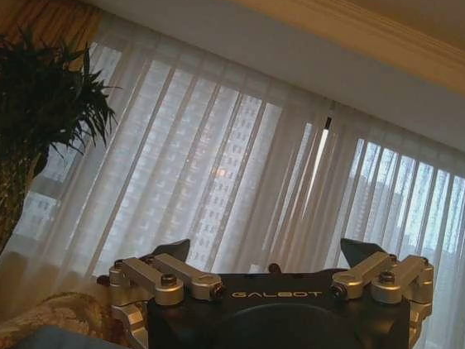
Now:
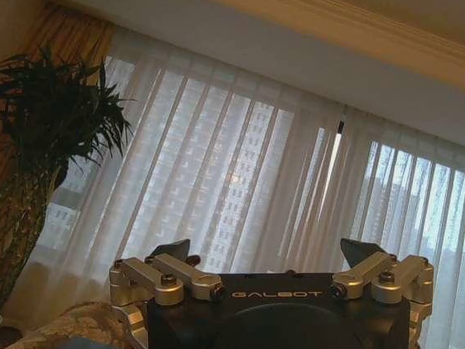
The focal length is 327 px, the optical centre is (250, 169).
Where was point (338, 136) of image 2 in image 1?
[325, 131]
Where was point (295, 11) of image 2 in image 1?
[286, 3]
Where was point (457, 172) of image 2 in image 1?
[439, 171]
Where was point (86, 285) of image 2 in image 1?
[65, 276]
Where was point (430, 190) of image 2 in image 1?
[413, 188]
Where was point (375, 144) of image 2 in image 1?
[361, 141]
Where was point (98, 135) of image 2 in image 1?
[80, 122]
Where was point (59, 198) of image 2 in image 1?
[40, 187]
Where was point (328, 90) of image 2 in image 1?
[316, 86]
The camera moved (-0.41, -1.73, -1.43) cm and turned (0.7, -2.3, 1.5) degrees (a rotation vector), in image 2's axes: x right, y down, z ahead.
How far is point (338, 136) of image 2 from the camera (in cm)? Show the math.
In image 1: (325, 131)
Lens distortion: small
With the camera's turn undone = (325, 131) rotated by (-0.7, 2.3, -1.5) degrees = (338, 133)
Shift in y = 133 - 136 = -3 px, too small to triangulate
Depth by eye ≈ 271.2 cm
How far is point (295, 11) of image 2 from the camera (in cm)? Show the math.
In image 1: (286, 3)
Lens distortion: small
With the camera's turn undone = (286, 3) rotated by (-0.7, 2.3, -1.5) degrees = (295, 6)
Shift in y = 6 - 11 = -5 px, too small to triangulate
Depth by eye ≈ 180.6 cm
